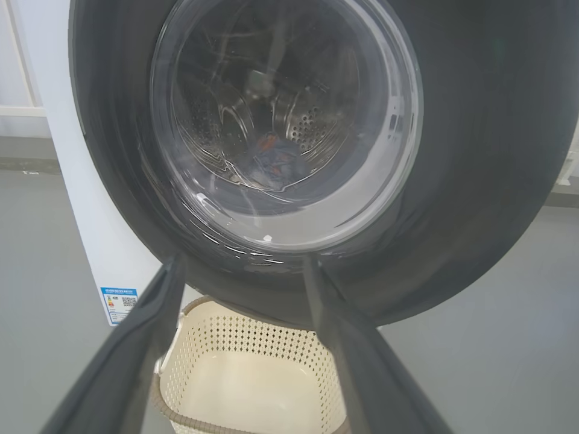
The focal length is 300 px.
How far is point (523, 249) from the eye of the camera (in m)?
1.049

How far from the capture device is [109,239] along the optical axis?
0.430m

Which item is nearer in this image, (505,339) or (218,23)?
(218,23)

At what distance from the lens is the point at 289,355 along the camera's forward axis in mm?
556

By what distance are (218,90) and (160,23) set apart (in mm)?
107

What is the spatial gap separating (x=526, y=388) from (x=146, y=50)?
0.857m

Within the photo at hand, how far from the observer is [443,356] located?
631mm

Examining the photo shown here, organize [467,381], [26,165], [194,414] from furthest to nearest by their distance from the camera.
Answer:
[26,165]
[467,381]
[194,414]

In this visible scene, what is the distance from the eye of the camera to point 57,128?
1.074 feet

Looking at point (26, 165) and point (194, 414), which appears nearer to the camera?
point (194, 414)

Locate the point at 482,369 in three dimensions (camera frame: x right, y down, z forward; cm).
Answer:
(38.6, 30.5, 62.0)

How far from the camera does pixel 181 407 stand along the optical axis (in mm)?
450

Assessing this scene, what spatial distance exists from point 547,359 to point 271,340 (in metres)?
0.601

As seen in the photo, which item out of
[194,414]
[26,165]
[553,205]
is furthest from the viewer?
[553,205]

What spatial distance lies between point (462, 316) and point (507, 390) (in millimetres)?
180

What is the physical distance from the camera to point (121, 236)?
1.408ft

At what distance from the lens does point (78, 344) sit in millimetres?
513

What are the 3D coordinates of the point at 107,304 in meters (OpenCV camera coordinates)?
(-0.340, 0.167, 0.509)

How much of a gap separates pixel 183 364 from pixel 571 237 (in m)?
1.408

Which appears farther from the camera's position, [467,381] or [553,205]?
[553,205]

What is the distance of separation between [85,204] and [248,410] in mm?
422

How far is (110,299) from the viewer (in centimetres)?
50.3

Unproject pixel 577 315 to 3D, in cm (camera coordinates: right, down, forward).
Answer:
(74.1, 25.4, 80.2)
